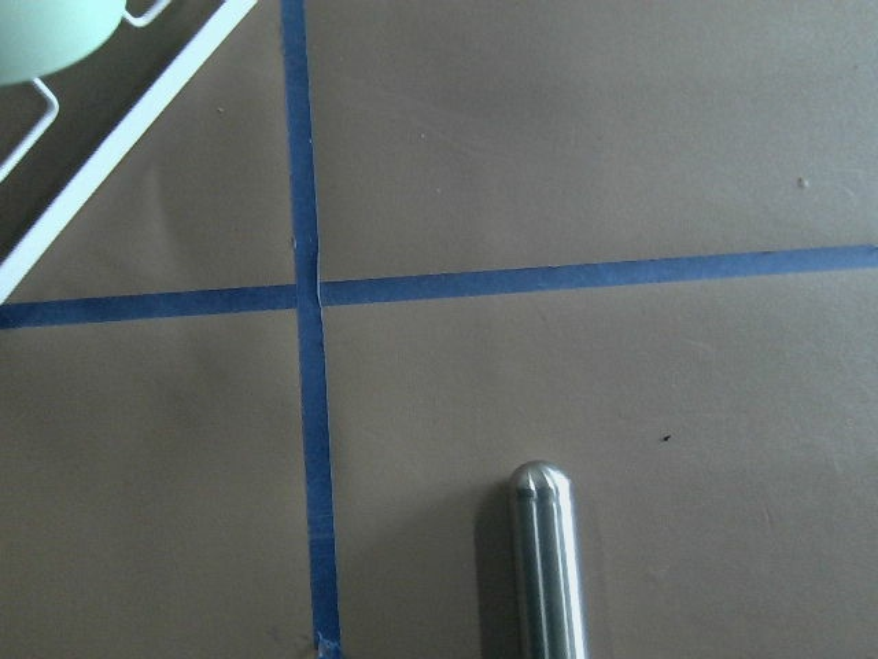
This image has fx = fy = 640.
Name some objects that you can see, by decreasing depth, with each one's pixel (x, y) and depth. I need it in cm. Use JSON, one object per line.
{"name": "silver metal rod", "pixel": [7, 165], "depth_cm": 24.8}
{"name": "silver metal rod", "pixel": [546, 552], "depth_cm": 22.8}
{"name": "pale green bowl", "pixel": [37, 37], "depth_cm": 16.4}

